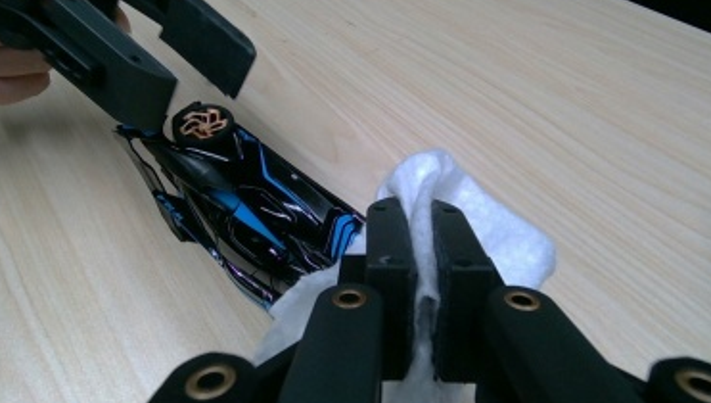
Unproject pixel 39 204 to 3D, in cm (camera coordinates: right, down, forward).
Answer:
(-15.5, 0.1, 20.9)

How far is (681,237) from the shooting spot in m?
0.207

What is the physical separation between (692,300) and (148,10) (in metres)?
0.269

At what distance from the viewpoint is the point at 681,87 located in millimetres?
298

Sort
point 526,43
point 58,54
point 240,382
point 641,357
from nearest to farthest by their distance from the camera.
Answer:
point 240,382
point 58,54
point 641,357
point 526,43

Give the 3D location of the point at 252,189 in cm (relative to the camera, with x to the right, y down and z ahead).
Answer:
(-3.6, -0.4, 14.5)

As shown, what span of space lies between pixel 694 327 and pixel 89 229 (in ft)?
0.912

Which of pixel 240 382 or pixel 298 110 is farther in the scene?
pixel 298 110

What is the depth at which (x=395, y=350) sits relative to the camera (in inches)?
2.90

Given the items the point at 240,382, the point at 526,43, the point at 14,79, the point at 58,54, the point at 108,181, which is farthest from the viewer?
the point at 526,43

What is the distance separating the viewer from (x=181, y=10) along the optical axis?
0.165m

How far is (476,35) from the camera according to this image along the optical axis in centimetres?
33.5

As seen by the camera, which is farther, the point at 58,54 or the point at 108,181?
the point at 108,181

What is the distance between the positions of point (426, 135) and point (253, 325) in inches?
5.85

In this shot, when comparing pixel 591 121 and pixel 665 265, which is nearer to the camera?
pixel 665 265

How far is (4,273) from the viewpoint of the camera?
184 mm

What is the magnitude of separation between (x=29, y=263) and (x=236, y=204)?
115 millimetres

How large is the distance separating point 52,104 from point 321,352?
0.931ft

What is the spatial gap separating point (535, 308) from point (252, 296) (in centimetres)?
13.6

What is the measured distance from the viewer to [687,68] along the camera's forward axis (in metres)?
0.317

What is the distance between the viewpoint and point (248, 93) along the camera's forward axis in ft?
0.900

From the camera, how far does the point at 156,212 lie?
20.8 cm

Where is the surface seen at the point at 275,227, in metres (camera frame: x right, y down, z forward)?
(-0.027, 0.009, 0.142)
